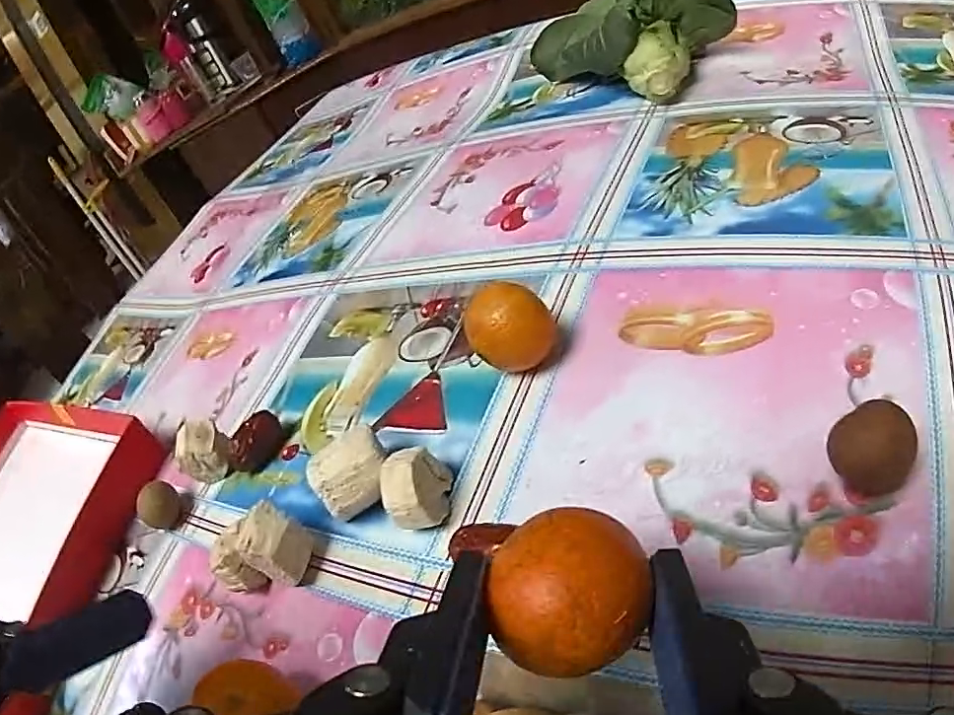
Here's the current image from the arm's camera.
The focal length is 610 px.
Operator: Using screen coordinates where y increases downward, is the dy needed to move a cursor from the brown round fruit seen at (869, 440) to the orange seen at (568, 592) negative or positive?
Robot: positive
Operator: Leave the leftmost of the two items and take the other. Which one gets taken, the orange seen at (568, 592) or the brown round fruit seen at (869, 440)?
Robot: the brown round fruit
Operator: Were the photo reflected across its vertical midline, where would the brown round fruit seen at (869, 440) end up, right or left?
Robot: left
